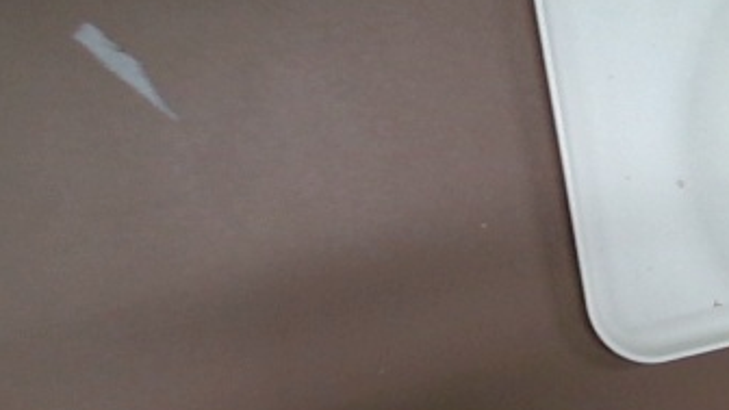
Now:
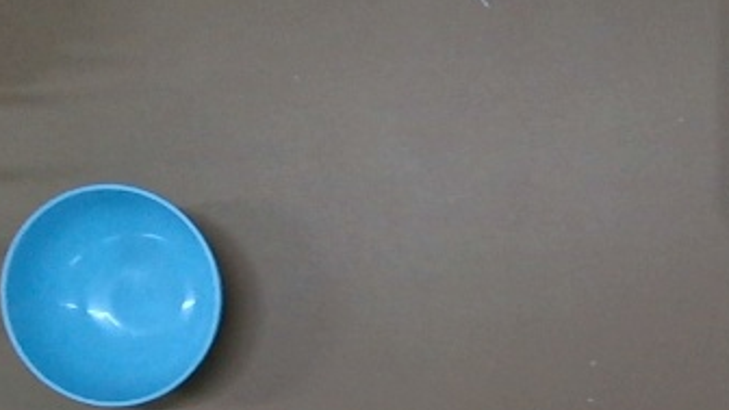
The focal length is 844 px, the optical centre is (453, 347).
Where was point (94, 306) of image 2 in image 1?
out of view
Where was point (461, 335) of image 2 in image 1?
out of view
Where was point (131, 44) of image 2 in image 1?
out of view
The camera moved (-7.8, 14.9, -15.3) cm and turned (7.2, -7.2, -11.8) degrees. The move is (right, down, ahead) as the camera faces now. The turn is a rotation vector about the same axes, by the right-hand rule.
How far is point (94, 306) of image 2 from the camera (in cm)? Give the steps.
In image 1: out of view, so can't triangulate
Estimated depth ~ 54.3 cm
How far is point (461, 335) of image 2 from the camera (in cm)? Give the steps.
In image 1: out of view, so can't triangulate
Estimated depth ~ 55.2 cm
